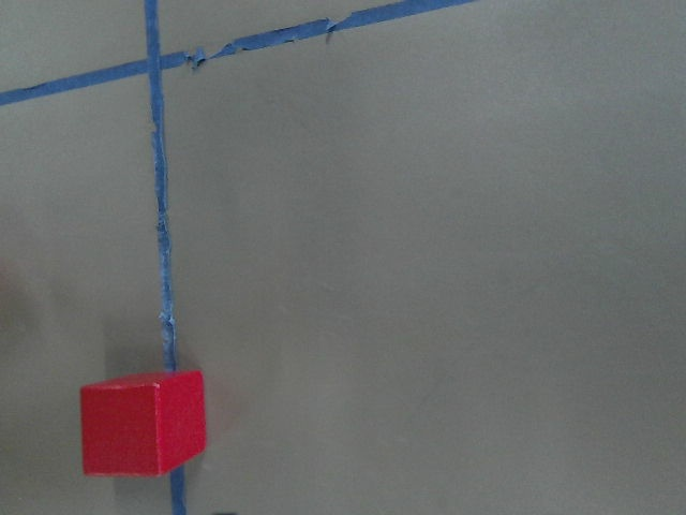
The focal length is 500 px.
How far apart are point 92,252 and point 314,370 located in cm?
17.6

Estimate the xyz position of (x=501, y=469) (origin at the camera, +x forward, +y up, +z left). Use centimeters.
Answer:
(27.5, -11.8, -8.7)

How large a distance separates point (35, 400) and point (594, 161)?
39.1 cm

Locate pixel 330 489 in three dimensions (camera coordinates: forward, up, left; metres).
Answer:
(0.295, -0.139, 0.008)

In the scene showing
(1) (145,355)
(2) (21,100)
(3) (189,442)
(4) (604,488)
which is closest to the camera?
(4) (604,488)

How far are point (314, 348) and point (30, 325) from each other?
0.208 meters

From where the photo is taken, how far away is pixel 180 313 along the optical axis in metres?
0.324

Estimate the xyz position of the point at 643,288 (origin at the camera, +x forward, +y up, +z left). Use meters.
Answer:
(0.266, -0.017, -0.161)

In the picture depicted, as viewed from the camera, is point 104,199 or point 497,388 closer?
point 497,388

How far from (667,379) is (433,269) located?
134 mm

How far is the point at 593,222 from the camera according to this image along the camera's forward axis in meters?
0.274

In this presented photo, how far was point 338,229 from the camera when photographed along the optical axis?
306 millimetres

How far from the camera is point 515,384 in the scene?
277 mm

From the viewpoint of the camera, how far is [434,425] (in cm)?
28.5

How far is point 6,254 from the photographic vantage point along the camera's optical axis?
0.358m

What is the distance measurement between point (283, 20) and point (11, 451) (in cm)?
34.9

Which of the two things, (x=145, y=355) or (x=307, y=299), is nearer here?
(x=307, y=299)

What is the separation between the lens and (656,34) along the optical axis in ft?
0.900

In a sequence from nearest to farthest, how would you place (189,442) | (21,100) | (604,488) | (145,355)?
(604,488) < (189,442) < (145,355) < (21,100)

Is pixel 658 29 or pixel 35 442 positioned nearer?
pixel 658 29

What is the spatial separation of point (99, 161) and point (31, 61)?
10.1cm

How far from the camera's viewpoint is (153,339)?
327 mm

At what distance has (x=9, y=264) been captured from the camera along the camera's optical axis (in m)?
0.357
